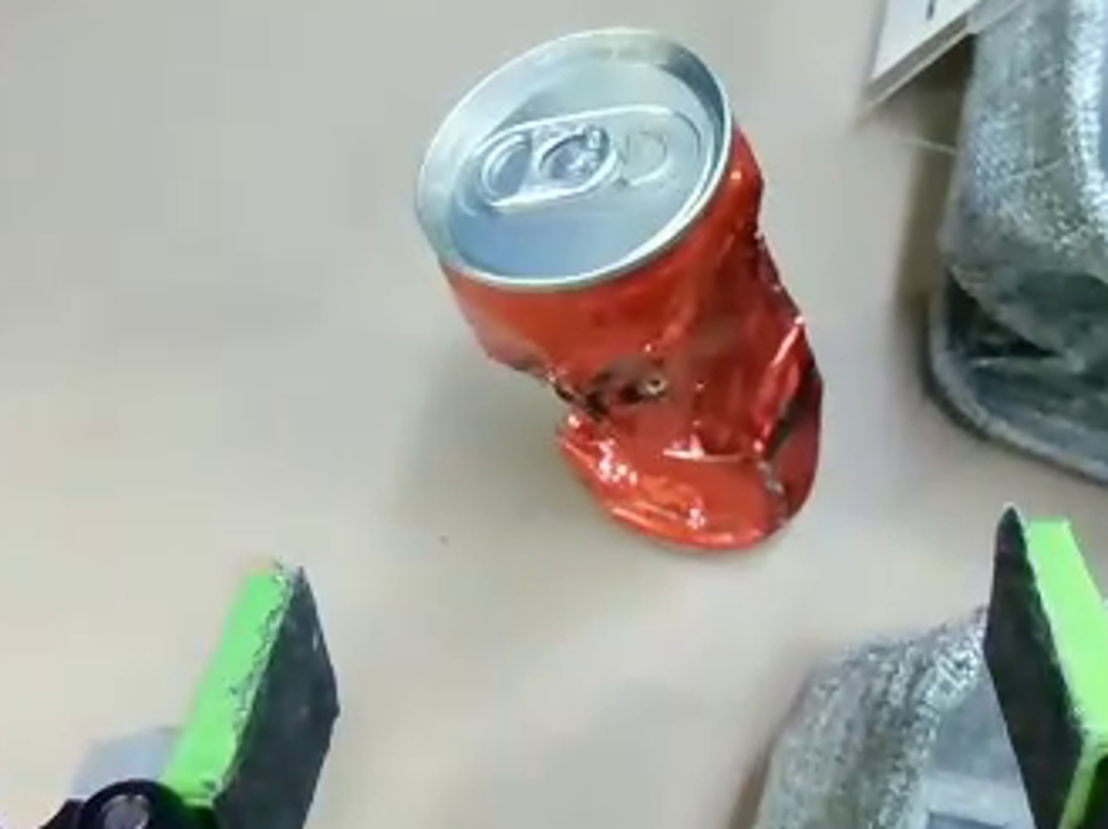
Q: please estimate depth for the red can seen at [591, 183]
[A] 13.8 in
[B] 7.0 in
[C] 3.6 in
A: B
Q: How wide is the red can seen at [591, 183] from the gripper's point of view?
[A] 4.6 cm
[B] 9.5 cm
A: A
